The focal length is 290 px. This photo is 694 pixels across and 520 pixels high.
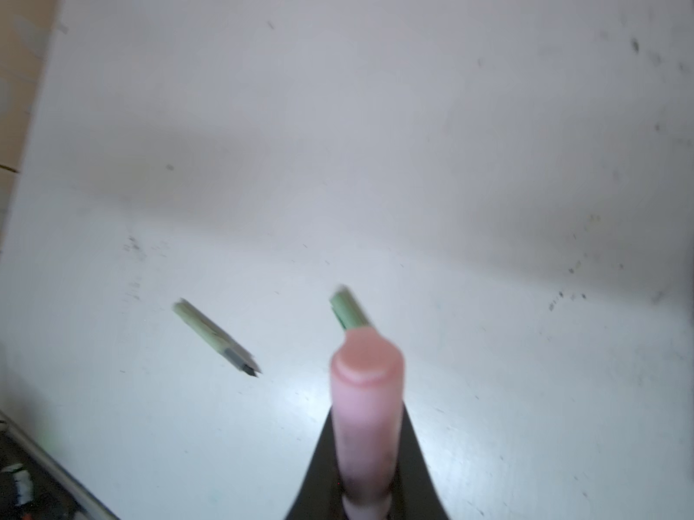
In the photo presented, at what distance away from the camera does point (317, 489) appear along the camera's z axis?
6.5cm

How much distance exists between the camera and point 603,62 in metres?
0.18

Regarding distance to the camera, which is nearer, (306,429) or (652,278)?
(652,278)

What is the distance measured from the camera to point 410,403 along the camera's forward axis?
221mm

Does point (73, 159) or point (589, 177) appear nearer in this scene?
point (589, 177)

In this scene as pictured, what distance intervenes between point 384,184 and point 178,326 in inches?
10.25

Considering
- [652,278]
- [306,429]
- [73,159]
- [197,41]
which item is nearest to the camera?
[652,278]

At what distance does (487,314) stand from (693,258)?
0.389 ft

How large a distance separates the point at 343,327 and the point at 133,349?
10.62 inches

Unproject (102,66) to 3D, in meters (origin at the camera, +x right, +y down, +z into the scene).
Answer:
(-0.347, -0.259, 0.434)

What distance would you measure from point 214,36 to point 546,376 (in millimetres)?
455

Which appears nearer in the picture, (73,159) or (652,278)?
(652,278)

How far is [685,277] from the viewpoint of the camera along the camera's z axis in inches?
6.31

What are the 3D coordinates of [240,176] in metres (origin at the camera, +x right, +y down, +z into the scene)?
(-0.109, -0.082, 0.310)

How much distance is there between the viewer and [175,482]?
311mm

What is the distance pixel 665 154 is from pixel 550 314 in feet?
0.38

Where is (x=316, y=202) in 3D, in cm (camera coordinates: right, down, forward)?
(-2.6, -5.0, 26.9)

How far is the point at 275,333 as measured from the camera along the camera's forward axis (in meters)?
0.28

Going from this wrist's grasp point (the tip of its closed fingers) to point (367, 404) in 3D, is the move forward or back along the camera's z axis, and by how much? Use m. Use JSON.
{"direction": "back", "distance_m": 0.046}

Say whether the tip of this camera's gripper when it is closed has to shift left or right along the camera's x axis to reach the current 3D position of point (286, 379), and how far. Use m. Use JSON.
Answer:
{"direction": "left", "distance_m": 0.058}

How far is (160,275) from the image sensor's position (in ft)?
1.14

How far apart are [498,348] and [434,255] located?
75 millimetres

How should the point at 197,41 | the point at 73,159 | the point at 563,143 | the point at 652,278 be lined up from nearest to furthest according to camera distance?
the point at 652,278
the point at 563,143
the point at 197,41
the point at 73,159

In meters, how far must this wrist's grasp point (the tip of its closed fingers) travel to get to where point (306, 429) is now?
0.19

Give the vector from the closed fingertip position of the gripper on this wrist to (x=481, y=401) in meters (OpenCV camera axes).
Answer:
(0.089, 0.045, 0.106)

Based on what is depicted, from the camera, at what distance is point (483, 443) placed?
19.9 centimetres

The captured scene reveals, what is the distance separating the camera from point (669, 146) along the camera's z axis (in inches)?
6.59
